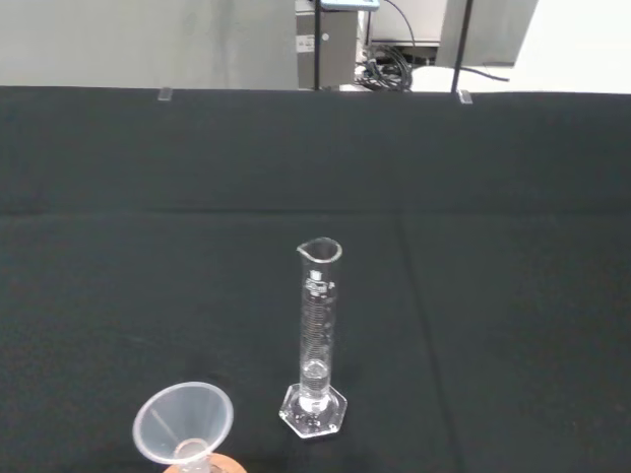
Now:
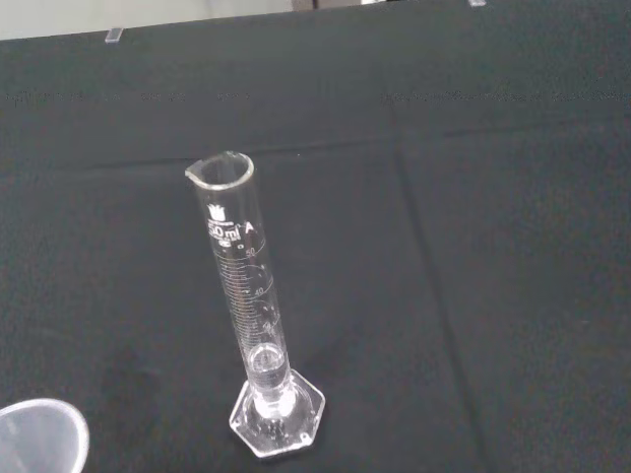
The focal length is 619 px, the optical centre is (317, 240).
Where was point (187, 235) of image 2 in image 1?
[239, 273]
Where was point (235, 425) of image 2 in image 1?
[283, 415]
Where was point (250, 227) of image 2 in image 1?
[333, 285]
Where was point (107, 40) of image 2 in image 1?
[160, 98]
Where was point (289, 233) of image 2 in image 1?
hidden
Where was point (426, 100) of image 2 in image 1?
[423, 182]
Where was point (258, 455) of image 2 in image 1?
[301, 436]
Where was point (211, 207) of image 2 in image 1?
[313, 271]
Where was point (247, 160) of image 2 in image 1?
[335, 244]
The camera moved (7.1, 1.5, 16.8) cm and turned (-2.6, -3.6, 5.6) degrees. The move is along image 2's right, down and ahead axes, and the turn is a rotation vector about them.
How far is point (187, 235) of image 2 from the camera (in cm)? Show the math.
Same point in image 1: (239, 273)
Lens distortion: small
Corrected for the turn = (239, 273) rotated by (2.6, 3.6, -5.6) degrees = (280, 250)
Shift in x = 280 - 187 = 93 px
Pixels from centre = 280 - 317 = -37 px
Depth = (focal length · move right - pixels from centre · move ahead) / shift = (619 · 7.1 - (-37) · 16.8) / 93 = (4394.9 - (-621.6)) / 93 = 5016.5 / 93 = 53.9 cm
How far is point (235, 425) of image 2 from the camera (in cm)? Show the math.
Same point in image 1: (283, 415)
Lens distortion: small
Corrected for the turn = (283, 415) rotated by (2.6, 3.6, -5.6) degrees = (338, 386)
Shift in x = 338 - 235 = 103 px
Pixels from centre = 338 - 317 = 21 px
Depth = (focal length · move right - pixels from centre · move ahead) / shift = (619 · 7.1 - 21 · 16.8) / 103 = (4394.9 - 352.8) / 103 = 4042.1 / 103 = 39.2 cm
